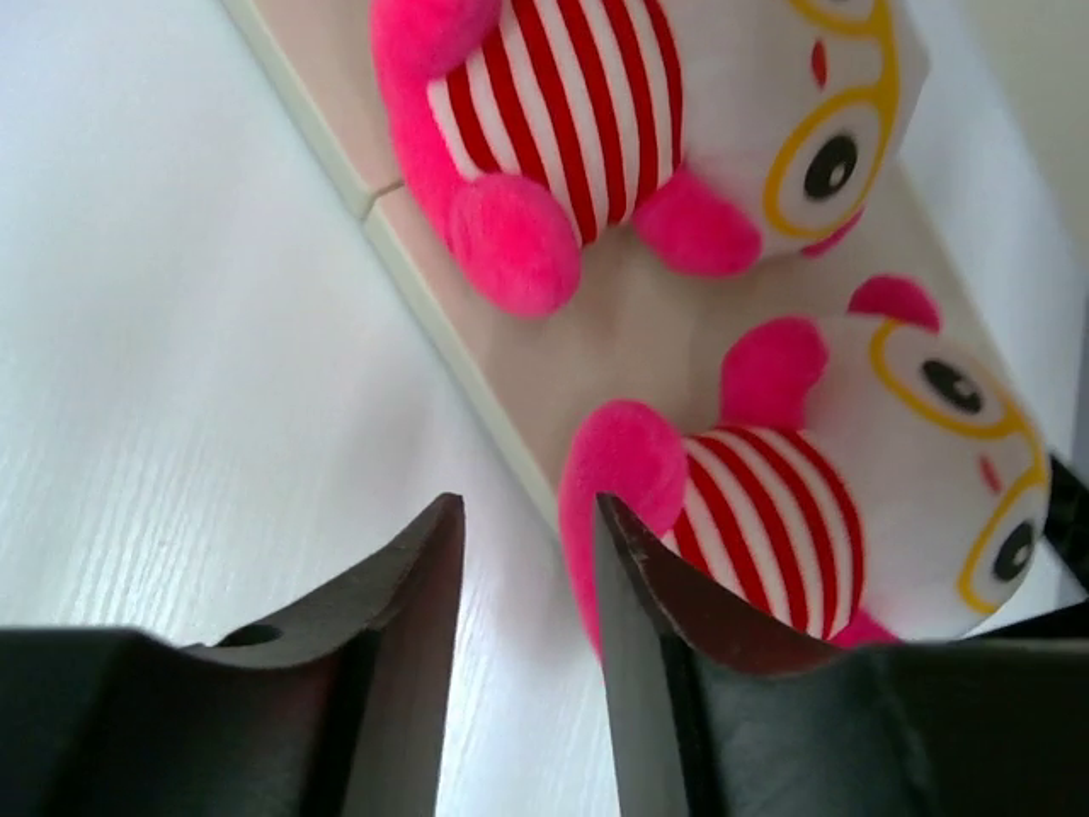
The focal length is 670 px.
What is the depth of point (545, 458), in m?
0.24
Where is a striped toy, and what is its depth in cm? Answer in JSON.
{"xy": [727, 126], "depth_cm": 20.2}
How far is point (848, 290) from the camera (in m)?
0.30
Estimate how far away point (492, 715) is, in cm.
24.8
